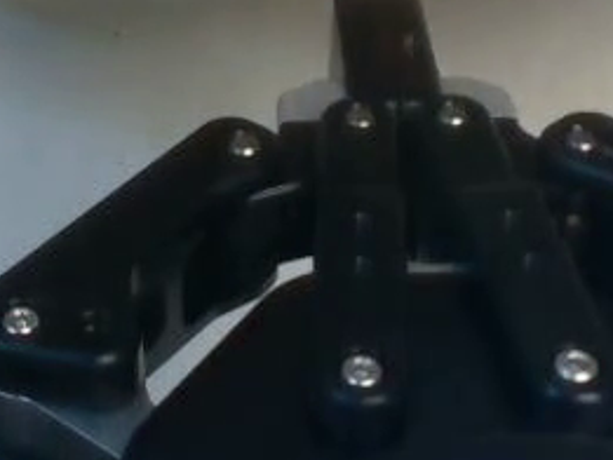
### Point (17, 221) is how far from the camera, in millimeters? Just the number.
410

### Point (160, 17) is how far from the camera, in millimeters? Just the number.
404

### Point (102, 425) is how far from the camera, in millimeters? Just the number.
166

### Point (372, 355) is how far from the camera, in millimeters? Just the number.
145

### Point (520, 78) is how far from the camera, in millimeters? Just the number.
403

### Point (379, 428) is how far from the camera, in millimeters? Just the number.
141

